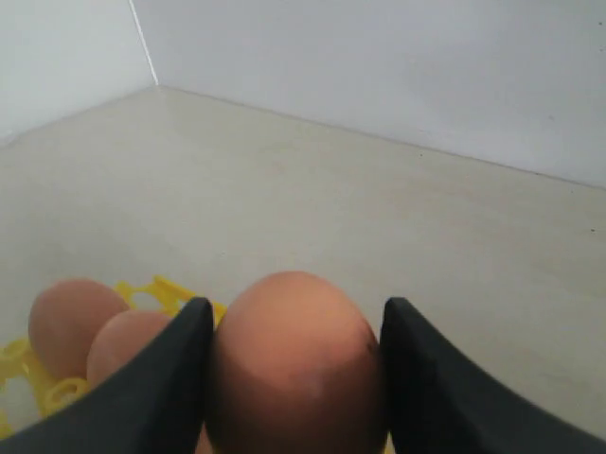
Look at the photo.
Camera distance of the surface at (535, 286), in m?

0.271 m.

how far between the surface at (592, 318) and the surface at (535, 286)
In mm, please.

33 mm.

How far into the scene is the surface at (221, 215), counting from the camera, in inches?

15.3 in.

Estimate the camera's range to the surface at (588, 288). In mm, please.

263 mm.

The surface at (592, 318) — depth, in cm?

24.5 cm.

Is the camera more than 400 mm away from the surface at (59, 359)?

No.

